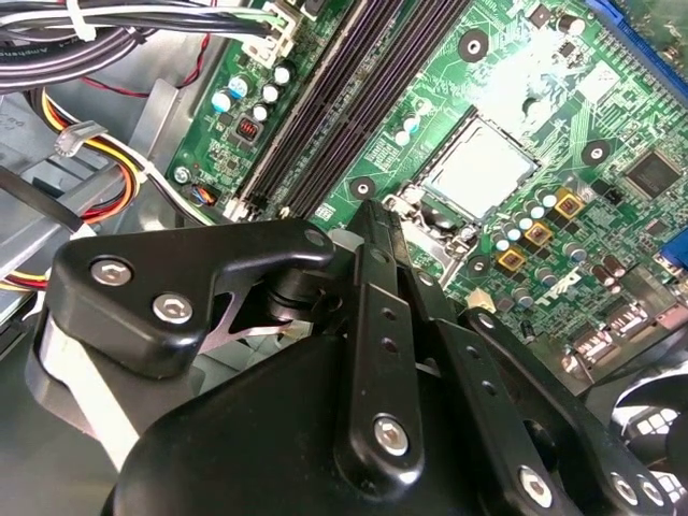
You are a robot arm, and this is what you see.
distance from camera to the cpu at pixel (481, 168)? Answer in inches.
The camera is 7.5 in from the cpu at pixel (481, 168).
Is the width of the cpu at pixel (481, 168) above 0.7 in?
yes
